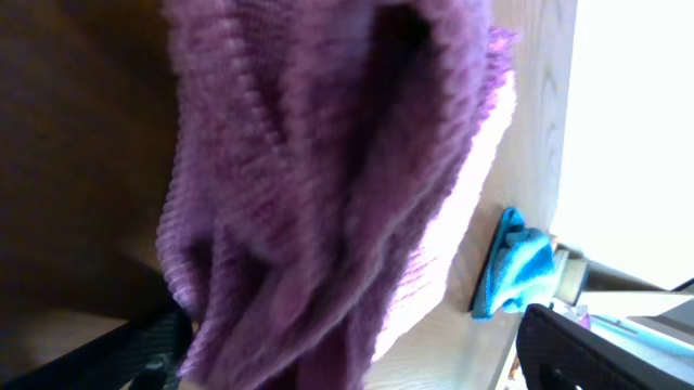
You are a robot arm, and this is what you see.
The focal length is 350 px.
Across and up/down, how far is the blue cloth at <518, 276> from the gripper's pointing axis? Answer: 178 mm to the right and 168 mm down
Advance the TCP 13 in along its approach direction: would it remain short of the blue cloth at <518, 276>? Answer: no
